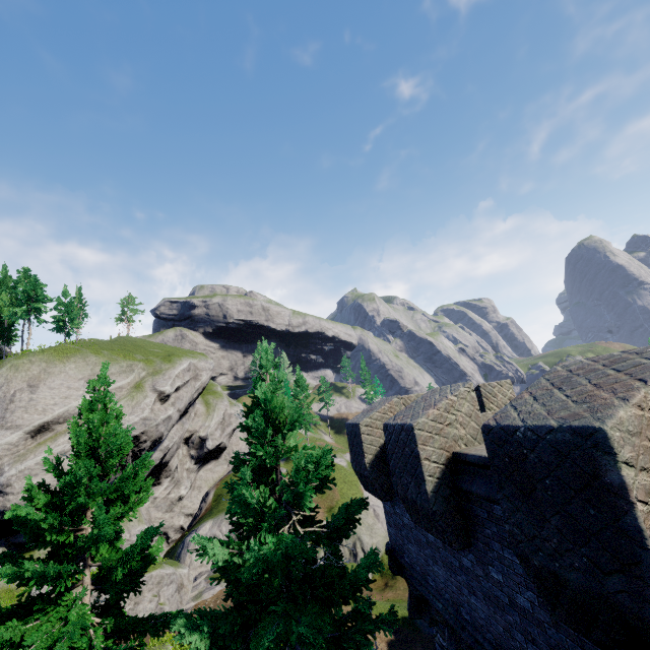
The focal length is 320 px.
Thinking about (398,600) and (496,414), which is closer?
(496,414)

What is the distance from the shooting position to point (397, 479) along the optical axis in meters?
5.77

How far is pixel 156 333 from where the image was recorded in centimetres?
7694

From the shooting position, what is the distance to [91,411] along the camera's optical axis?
1063 cm

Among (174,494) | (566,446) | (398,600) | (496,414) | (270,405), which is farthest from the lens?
(174,494)

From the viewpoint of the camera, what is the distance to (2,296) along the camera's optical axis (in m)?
50.5

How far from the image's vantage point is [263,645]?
5.62m

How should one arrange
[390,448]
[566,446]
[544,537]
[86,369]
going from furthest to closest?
1. [86,369]
2. [390,448]
3. [544,537]
4. [566,446]

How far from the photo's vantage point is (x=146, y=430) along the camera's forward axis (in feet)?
110

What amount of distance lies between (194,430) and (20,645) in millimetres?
43438

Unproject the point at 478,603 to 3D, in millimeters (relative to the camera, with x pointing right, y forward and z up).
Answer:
(2203, 4652, -3991)

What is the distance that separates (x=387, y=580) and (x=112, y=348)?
141 ft

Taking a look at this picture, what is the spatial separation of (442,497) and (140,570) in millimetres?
10503

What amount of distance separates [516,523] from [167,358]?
45.2 metres

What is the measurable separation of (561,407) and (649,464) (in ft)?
2.21

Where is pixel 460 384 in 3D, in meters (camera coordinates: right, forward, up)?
(2.33, 5.59, -1.02)

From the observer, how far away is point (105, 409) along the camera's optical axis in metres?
10.9

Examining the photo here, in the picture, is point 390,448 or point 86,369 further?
point 86,369

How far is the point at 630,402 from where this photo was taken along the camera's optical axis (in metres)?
2.32

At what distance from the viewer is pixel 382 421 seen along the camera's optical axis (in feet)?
26.1

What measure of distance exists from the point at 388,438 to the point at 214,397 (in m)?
54.0

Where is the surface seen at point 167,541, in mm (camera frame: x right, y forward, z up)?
(-20910, 43031, -28710)

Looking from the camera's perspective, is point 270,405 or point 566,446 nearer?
point 566,446
